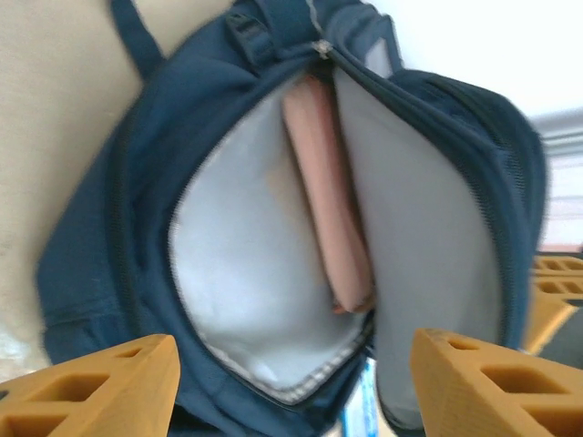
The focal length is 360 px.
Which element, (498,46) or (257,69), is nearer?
(257,69)

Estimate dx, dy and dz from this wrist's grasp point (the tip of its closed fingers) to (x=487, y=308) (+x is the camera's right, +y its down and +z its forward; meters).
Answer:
(0.088, 0.006, 0.066)

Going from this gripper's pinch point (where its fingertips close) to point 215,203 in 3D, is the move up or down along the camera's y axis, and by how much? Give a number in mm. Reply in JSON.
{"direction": "up", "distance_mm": 44}

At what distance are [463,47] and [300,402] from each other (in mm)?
679

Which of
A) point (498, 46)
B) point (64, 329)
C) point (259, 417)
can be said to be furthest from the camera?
point (498, 46)

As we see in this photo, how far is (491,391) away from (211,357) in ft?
0.565

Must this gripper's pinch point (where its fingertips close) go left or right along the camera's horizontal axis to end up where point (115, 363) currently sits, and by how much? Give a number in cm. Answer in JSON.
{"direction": "left", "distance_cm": 3.8}

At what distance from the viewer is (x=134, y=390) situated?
7.0 centimetres

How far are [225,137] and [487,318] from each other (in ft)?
0.531

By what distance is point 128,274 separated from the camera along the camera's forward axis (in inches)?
6.80

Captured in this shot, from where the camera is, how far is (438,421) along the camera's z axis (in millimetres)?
78

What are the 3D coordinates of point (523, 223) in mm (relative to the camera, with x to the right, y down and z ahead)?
(96, 2, 145)

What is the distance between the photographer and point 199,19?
0.965ft

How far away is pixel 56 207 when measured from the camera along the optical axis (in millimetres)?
210

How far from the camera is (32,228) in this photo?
0.200 metres

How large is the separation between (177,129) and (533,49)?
0.710 meters

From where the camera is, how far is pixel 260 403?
237mm

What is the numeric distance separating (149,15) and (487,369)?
0.976 ft

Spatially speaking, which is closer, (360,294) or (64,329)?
(64,329)

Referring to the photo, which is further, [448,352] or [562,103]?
[562,103]

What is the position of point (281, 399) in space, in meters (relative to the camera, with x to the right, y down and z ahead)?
(-0.005, 0.127, 0.250)

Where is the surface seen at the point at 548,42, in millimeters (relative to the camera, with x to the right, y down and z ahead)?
(452, -306, 614)

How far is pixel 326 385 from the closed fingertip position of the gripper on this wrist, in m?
0.225

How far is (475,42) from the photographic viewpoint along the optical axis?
2.103 feet

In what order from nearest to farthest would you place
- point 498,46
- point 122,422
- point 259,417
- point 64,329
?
point 122,422, point 64,329, point 259,417, point 498,46

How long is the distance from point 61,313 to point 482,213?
0.200 metres

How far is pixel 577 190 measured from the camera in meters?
0.745
